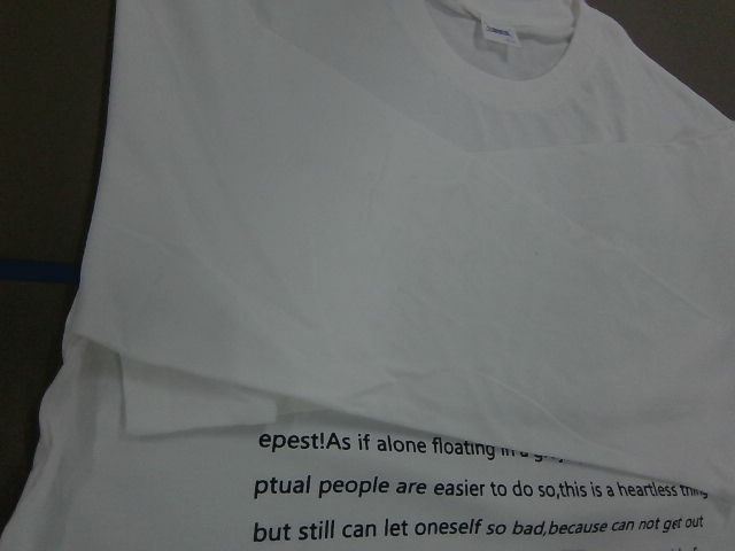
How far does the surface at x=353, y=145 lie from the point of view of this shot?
I'd say 32.9 cm.

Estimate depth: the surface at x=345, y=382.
29.0 cm or so.

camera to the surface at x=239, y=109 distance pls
That's 30.6 cm.

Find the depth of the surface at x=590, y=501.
33.9 cm or so.

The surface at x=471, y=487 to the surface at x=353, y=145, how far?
Roughly 21.5 cm in a straight line.

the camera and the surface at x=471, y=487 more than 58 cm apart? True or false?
False

